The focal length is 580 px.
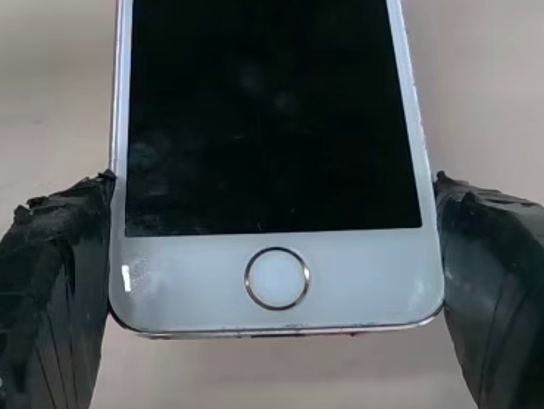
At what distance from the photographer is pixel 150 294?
0.096 meters

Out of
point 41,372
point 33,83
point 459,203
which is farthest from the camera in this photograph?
point 33,83

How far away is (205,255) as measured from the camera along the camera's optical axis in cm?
9.8

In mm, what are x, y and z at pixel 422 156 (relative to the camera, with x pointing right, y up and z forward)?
(26, 8, 104)

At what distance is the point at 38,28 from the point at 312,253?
0.269ft

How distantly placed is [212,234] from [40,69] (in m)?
0.060

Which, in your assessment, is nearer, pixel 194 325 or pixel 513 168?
pixel 194 325

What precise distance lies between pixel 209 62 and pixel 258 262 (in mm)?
38

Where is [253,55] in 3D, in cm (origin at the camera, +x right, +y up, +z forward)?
(-0.3, 2.8, 10.7)

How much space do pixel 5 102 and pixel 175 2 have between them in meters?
0.046

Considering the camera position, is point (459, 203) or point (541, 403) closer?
point (541, 403)

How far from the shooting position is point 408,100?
107 mm

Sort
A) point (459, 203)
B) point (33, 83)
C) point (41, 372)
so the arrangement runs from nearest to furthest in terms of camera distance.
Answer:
point (41, 372) < point (459, 203) < point (33, 83)

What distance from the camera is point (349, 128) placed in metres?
0.105

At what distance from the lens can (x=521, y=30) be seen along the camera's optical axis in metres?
0.134

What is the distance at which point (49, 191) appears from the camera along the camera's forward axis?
11.8 cm

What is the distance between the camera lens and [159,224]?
9.8 cm

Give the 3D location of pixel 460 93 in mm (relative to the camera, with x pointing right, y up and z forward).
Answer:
(40, 24, 128)

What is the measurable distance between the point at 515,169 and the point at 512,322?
0.057 meters

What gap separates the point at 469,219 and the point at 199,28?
59 mm

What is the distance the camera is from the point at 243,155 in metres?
0.102

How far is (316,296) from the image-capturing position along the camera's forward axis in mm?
98

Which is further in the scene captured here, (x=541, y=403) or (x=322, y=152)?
(x=322, y=152)
